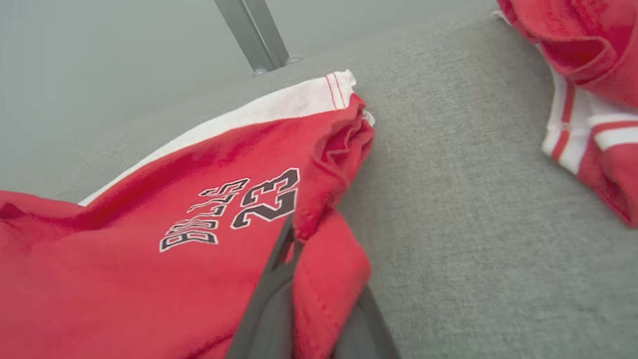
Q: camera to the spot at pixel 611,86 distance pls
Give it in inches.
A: Approximately 4.8 in.
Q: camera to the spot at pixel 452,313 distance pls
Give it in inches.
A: Approximately 4.5 in.
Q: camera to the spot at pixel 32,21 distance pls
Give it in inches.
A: Approximately 21.9 in.
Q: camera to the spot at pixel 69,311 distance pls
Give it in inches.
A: Approximately 5.3 in.
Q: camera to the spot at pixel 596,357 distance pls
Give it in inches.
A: Approximately 3.7 in.
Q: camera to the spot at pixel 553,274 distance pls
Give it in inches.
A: Approximately 4.4 in.
